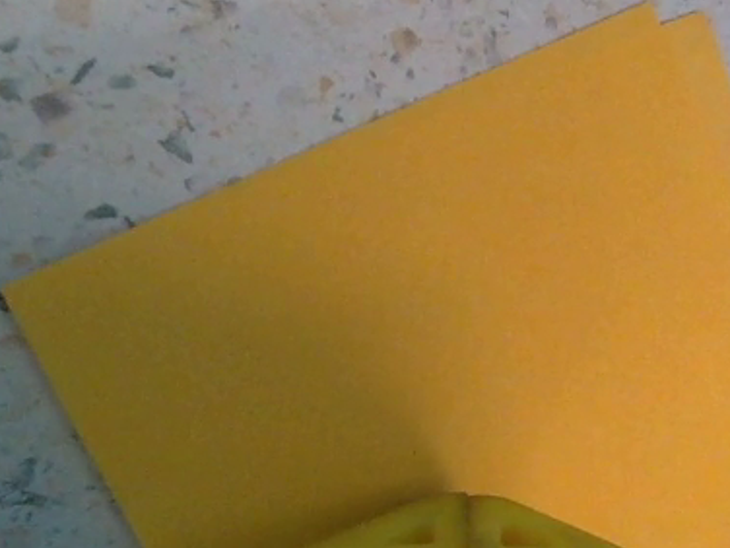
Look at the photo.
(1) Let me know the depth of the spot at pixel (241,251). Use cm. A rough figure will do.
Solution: About 9 cm
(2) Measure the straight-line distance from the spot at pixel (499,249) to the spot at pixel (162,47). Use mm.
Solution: About 46 mm
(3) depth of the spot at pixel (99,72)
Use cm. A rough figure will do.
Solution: About 8 cm
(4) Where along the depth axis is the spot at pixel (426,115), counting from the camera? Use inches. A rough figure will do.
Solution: About 4 in
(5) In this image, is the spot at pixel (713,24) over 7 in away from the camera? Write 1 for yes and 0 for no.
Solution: 0
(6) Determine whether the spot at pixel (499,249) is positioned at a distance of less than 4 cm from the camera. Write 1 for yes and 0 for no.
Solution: 0
